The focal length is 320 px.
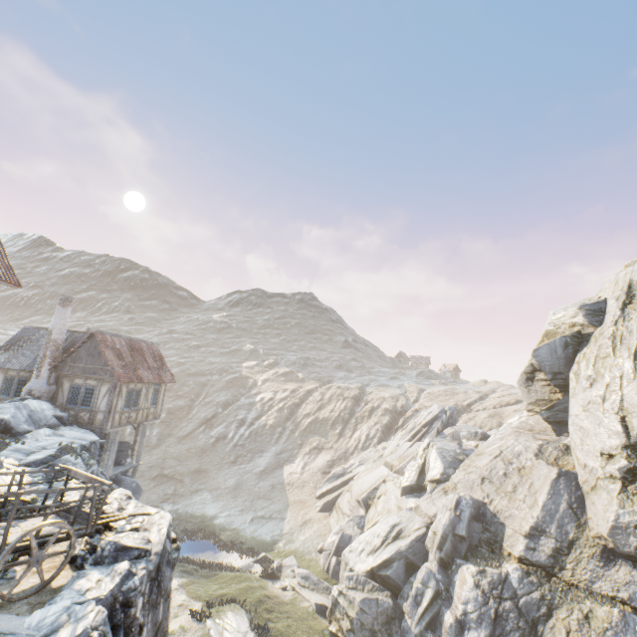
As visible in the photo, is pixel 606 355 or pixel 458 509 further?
pixel 458 509

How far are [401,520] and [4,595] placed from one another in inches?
890

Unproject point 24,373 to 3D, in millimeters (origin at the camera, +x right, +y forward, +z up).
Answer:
(-19580, 21203, -3677)

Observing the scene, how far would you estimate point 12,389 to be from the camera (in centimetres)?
2102

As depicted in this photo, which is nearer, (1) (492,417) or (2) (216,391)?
(1) (492,417)

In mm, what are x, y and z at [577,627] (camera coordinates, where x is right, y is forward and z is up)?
(10449, 12836, -12455)

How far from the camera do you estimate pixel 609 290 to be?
19719 mm

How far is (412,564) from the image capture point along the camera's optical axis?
62.3ft

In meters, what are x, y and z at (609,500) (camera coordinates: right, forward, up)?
(12.28, 13.44, -7.66)

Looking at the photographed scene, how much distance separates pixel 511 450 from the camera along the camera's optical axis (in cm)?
2159

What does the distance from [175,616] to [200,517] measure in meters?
15.4

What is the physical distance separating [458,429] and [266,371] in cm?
4780

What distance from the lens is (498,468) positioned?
21.1 meters

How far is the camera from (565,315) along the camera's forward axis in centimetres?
2134

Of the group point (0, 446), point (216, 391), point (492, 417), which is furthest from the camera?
point (216, 391)

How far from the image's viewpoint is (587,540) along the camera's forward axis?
1472 centimetres

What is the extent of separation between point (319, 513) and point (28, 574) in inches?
1146

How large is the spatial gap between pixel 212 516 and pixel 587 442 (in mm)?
30525

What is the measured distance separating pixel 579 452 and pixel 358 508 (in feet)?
60.5

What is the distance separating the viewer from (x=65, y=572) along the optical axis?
6.31m

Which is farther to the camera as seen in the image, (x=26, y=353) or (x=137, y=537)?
(x=26, y=353)

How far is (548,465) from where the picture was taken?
18.2m

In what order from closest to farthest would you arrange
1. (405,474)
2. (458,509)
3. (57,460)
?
(57,460)
(458,509)
(405,474)
